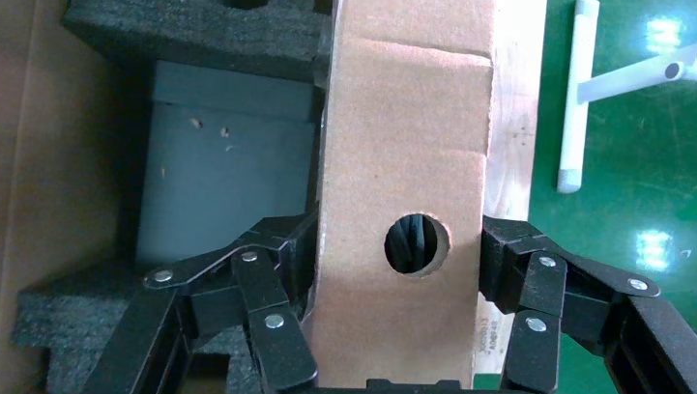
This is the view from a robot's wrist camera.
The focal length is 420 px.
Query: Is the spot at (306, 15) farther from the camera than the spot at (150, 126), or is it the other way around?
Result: The spot at (150, 126).
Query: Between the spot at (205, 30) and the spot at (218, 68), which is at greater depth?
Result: The spot at (218, 68).
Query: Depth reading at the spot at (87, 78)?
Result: ~393 millimeters.
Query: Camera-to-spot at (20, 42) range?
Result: ~309 millimeters.
